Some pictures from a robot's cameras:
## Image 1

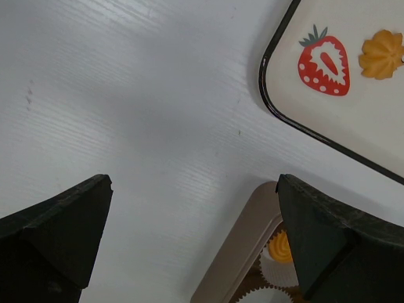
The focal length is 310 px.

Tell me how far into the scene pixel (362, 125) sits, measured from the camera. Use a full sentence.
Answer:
In this image, the depth of pixel (362, 125) is roughly 29.3 cm.
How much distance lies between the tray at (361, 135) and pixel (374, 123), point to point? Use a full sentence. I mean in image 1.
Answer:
A straight line from the tray at (361, 135) to pixel (374, 123) would be 1.7 cm long.
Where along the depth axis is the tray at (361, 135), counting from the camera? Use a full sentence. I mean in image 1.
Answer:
The distance between the lens and the tray at (361, 135) is 29.7 cm.
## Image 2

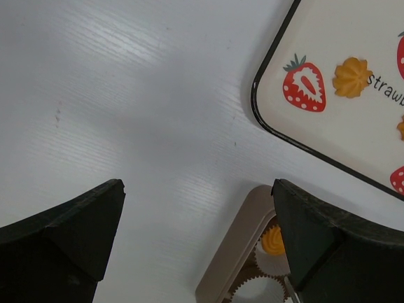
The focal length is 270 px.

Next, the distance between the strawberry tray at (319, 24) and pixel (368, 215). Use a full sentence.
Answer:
Going straight from the strawberry tray at (319, 24) to pixel (368, 215) covers 25.2 cm.
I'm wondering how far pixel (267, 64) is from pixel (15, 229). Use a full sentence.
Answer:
The segment joining pixel (15, 229) and pixel (267, 64) has a length of 24.5 cm.
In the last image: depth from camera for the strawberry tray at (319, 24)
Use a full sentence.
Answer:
As far as I can tell, the strawberry tray at (319, 24) is 27.5 cm from the camera.
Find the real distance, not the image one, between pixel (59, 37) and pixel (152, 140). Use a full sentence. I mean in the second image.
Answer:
The Euclidean distance from pixel (59, 37) to pixel (152, 140) measures 12.5 cm.
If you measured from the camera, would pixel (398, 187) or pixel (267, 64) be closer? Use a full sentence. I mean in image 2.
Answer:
For pixel (398, 187) versus pixel (267, 64), closer to the camera is pixel (267, 64).
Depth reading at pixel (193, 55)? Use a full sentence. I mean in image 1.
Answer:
The depth of pixel (193, 55) is 25.4 cm.
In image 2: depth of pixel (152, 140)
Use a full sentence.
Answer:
Pixel (152, 140) has a depth from the camera of 28.6 cm.
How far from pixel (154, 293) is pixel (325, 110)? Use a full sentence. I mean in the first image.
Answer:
In the real scene, pixel (325, 110) and pixel (154, 293) are separated by 26.0 cm, point to point.
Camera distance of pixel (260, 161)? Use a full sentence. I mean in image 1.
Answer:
The distance between the lens and pixel (260, 161) is 29.6 cm.
